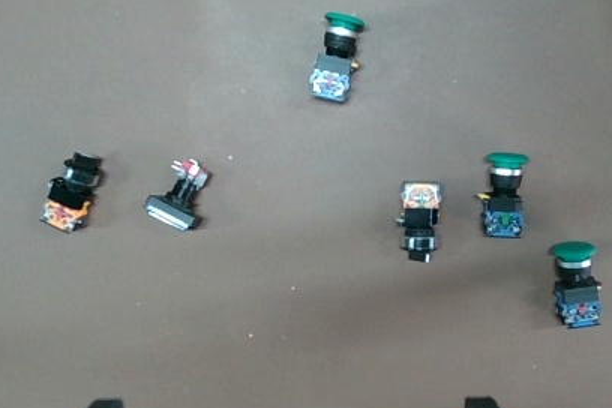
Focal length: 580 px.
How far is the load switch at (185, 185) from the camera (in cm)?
56.3
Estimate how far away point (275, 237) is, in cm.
58.5
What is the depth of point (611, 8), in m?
0.538
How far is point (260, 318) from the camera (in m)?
0.597
